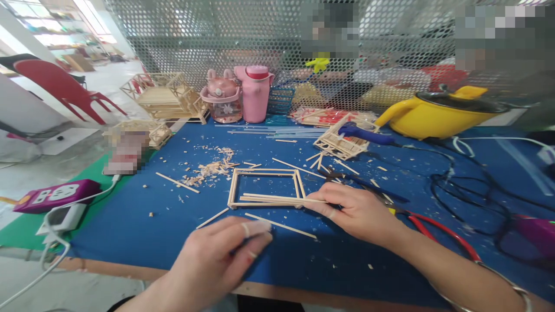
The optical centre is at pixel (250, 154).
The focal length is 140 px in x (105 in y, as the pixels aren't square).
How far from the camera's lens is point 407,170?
0.33m

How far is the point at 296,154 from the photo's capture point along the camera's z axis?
0.36 meters

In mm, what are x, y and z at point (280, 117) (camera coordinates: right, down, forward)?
(109, -176, 487)

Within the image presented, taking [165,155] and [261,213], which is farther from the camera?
[165,155]

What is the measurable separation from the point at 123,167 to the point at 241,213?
308mm

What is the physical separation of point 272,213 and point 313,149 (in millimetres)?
251

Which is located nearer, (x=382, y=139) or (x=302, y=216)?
(x=302, y=216)

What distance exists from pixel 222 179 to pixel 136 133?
391 millimetres

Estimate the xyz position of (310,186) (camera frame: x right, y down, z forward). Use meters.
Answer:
(0.128, 0.090, 0.287)

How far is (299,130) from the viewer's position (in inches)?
17.74

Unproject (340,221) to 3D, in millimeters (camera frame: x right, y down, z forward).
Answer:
(122, 118, 183)

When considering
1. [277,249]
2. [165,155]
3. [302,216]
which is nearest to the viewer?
[277,249]

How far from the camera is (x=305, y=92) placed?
1.740 feet

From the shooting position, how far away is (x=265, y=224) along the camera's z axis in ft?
0.52

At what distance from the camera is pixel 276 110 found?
1.676ft

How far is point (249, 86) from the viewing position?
36.7 cm

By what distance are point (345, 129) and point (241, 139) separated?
0.27 m

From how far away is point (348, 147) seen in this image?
13.16 inches

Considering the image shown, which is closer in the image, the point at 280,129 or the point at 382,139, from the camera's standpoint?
the point at 382,139

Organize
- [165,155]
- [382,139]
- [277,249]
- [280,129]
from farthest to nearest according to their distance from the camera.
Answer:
[280,129]
[165,155]
[382,139]
[277,249]

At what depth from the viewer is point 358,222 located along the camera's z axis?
0.17 meters

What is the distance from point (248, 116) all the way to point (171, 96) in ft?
0.85

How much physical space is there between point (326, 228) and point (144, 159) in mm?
458
